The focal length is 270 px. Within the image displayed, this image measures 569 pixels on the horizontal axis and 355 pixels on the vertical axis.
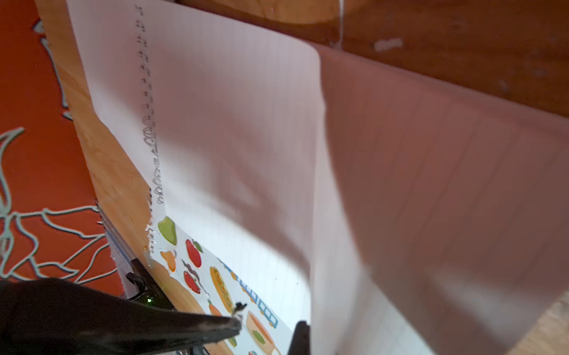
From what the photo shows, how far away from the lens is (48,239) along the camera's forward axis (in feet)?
1.99

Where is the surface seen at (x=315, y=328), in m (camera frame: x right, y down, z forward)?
(0.010, 0.046, 0.087)

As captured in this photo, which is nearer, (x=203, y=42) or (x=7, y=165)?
(x=203, y=42)

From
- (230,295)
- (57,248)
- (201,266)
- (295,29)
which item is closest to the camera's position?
(295,29)

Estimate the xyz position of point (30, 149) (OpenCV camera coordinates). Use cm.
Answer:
(-45.5, -4.6, 54.0)

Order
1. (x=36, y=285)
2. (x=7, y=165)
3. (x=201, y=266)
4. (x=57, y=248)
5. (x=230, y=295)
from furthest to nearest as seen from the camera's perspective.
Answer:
(x=57, y=248), (x=7, y=165), (x=201, y=266), (x=230, y=295), (x=36, y=285)

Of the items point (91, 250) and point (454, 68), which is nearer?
point (454, 68)

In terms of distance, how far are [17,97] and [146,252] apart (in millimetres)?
347

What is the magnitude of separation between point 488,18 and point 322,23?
56 mm

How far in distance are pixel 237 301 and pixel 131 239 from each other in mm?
338

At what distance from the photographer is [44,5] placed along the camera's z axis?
1.396 ft

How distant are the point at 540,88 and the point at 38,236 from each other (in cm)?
77.9

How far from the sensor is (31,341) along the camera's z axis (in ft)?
0.39

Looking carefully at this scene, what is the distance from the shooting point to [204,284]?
273 mm

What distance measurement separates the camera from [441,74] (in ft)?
0.26

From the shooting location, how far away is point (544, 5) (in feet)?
0.19

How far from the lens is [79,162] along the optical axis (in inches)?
23.38

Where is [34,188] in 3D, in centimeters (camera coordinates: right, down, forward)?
(-46.9, 2.2, 56.3)

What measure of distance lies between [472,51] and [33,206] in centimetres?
73.4

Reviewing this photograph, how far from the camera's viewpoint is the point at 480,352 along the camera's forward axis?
0.09 metres

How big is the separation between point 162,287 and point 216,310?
8.16 inches

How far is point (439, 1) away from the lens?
0.07m

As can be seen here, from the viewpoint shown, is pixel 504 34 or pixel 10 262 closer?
pixel 504 34
